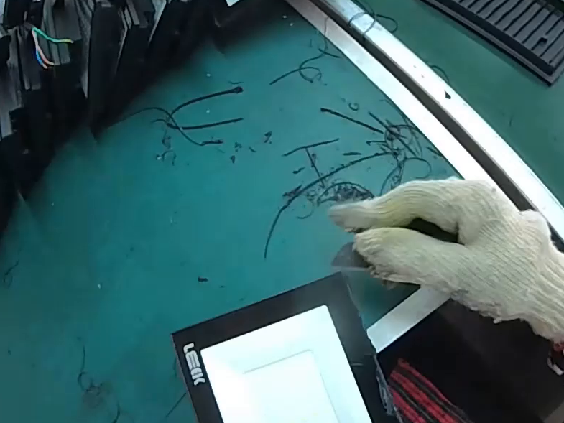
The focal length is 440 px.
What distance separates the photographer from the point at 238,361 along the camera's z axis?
0.984 feet

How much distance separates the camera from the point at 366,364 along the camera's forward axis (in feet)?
0.896

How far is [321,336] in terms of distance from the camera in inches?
11.69

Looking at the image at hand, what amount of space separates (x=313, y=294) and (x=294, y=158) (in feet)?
0.459

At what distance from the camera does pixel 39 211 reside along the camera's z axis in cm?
44.2

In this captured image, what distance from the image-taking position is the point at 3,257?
433mm

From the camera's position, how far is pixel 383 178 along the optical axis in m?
0.364

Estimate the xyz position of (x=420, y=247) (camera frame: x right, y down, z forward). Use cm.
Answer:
(7.9, 2.0, 24.5)

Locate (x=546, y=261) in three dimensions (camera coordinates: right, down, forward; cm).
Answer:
(15.5, 2.7, 22.7)

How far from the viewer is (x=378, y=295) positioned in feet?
1.065

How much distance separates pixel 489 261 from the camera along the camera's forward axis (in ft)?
0.747

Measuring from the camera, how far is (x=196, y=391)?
0.282 metres

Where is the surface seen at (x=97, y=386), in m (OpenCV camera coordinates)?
(-0.175, 0.155, 0.360)
